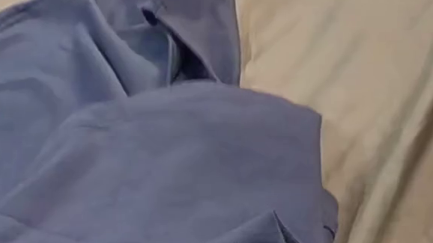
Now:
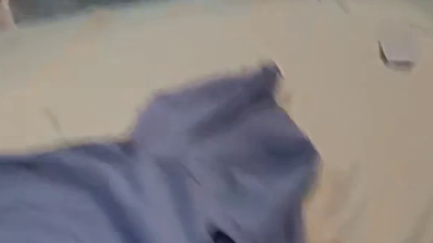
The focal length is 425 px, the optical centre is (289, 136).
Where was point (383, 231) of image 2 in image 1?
[379, 67]
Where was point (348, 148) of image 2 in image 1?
out of view
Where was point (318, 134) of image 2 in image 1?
out of view
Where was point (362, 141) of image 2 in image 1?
out of view
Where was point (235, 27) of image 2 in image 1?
out of view
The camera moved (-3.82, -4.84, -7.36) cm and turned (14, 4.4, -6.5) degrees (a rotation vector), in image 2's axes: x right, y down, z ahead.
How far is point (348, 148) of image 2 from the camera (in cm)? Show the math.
Same point in image 1: out of view, so can't triangulate
Estimated depth ≈ 41.6 cm
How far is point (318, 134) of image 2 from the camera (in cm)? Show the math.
Same point in image 1: out of view, so can't triangulate
Estimated depth ≈ 43.9 cm
